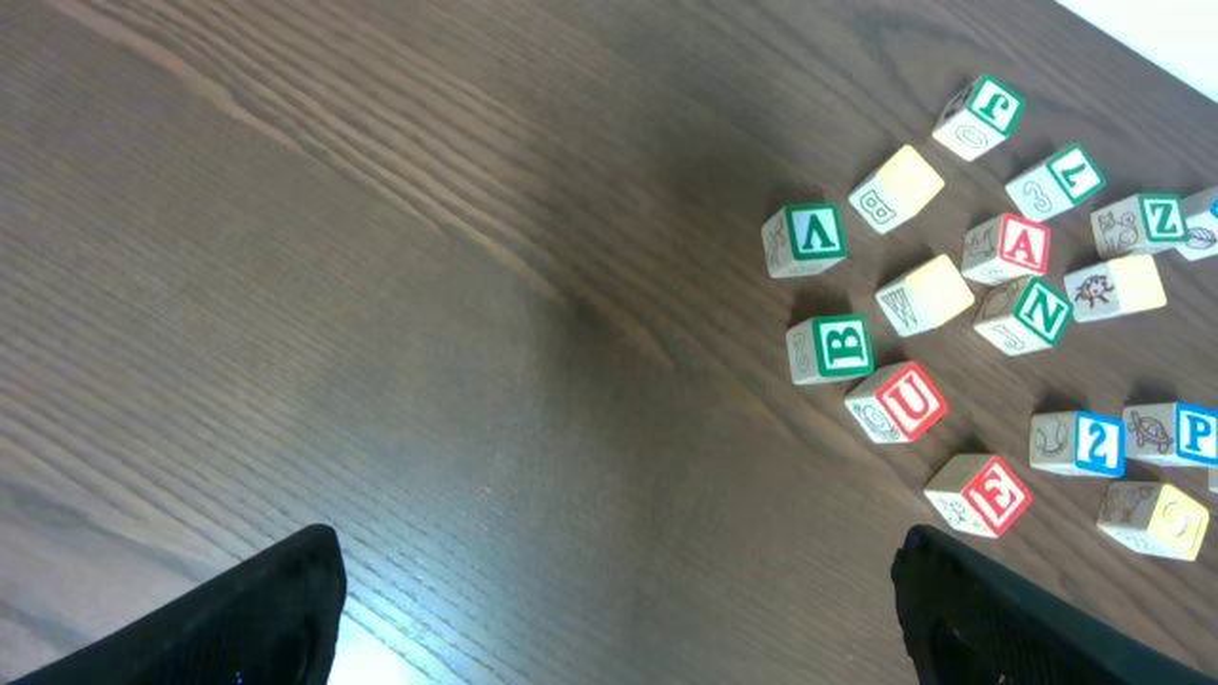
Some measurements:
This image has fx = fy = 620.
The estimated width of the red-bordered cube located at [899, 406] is 0.040 m.
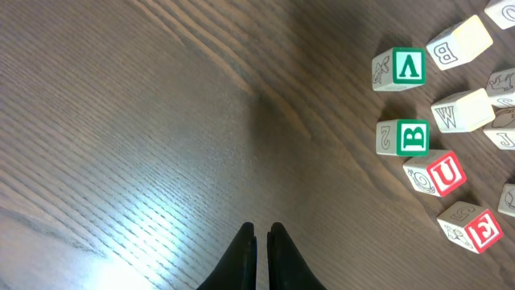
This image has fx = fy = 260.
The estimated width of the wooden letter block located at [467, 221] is 0.042 m.
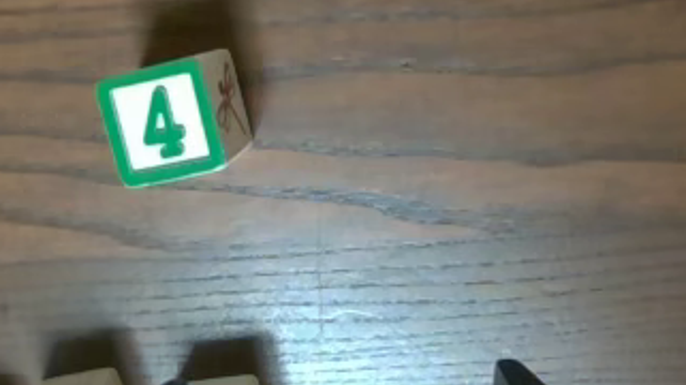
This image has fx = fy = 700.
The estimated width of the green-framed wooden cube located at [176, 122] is 0.038 m.
